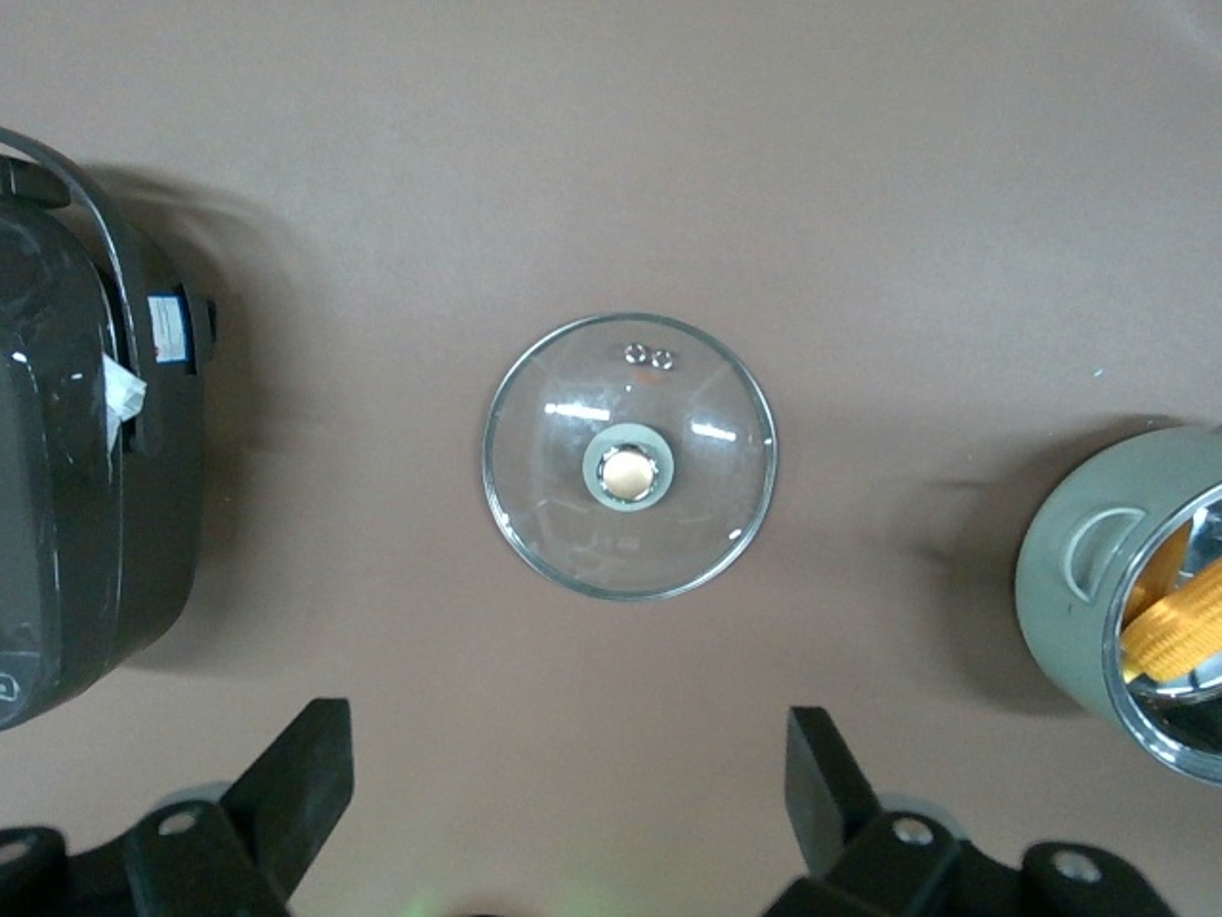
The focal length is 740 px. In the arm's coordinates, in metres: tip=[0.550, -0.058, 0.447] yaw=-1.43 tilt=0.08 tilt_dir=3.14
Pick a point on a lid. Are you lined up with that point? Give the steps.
Lid: pixel (631, 438)
Going straight down, the gripper lands at: (609, 464)
Offset right in the picture ~ 0.018 m
Offset up in the picture ~ 0.017 m
Picture right, in the arm's axes = (cos(yaw), sin(yaw)) = (cos(-1.43), sin(-1.43)) = (0.140, -0.990)
Picture up, in the arm's axes = (-sin(yaw), cos(yaw)) = (0.990, 0.140)
Move = offset right * picture right + offset up * picture up = 0.018 * (0.140, -0.990) + 0.017 * (0.990, 0.140) = (0.019, -0.015) m
Target = tip + move = (0.550, -0.058) + (0.019, -0.015) = (0.569, -0.073) m
Distance to move = sqrt(0.019**2 + (-0.015)**2) = 0.024 m
Lined up (within 0.02 m)? 0.024 >= 0.02, so no
